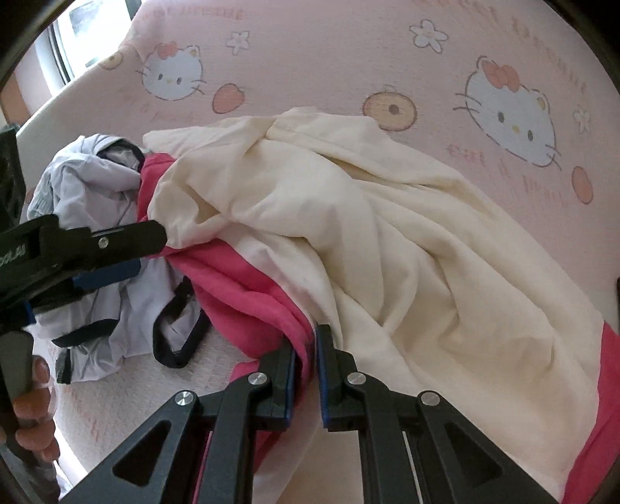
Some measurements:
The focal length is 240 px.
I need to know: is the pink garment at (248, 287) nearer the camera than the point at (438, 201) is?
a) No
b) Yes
b
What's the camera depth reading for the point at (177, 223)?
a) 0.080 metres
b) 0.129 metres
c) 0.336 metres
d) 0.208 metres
b
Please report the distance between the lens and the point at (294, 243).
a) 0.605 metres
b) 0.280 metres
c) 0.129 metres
c
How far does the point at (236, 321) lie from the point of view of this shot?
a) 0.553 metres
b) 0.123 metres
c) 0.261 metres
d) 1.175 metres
b
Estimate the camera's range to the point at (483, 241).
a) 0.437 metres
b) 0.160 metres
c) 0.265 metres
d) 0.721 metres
b
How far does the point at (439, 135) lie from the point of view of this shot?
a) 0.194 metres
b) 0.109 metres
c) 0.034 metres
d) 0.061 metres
a
